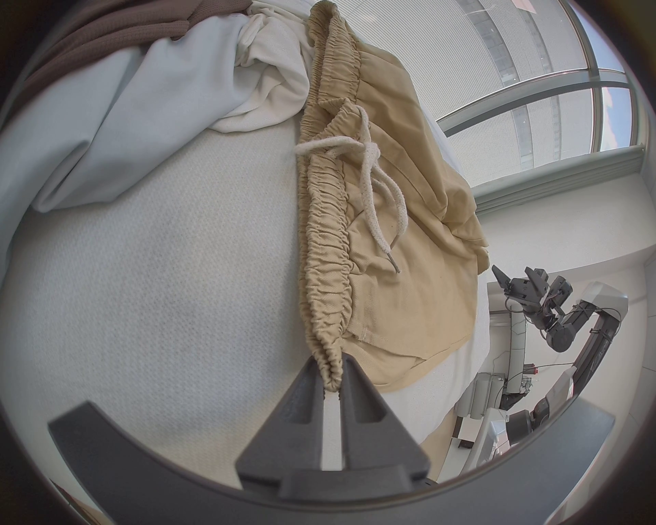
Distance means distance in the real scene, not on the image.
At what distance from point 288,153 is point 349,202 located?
54 millimetres

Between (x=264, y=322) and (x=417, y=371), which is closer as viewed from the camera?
(x=264, y=322)

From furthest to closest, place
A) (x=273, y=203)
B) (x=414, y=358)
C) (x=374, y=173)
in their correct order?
(x=414, y=358)
(x=374, y=173)
(x=273, y=203)

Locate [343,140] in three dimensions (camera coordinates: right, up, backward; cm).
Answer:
(1.0, 7.8, -10.0)

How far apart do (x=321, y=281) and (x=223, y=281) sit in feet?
0.150

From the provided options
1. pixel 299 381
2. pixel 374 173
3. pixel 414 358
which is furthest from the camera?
pixel 414 358

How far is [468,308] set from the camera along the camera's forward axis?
0.297m

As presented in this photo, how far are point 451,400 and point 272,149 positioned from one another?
470 mm

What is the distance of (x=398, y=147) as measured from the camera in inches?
5.06

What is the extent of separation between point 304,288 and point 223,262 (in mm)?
41

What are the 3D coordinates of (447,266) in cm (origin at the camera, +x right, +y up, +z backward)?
(19.6, -0.6, -25.6)

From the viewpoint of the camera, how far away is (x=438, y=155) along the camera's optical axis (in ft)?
0.621

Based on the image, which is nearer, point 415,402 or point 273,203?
point 273,203

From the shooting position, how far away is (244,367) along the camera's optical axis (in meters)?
0.070

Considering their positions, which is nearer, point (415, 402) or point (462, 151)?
point (415, 402)

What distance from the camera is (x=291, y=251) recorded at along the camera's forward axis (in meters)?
0.097

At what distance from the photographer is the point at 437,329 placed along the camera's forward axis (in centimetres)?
19.9

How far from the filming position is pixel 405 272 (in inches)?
6.39

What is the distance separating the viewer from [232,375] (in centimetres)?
6.6

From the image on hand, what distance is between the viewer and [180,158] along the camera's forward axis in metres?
0.064

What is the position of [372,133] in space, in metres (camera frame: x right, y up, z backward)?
(0.033, 0.097, -0.112)

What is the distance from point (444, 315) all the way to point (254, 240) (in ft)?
0.849

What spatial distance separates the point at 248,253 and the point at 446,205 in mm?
196
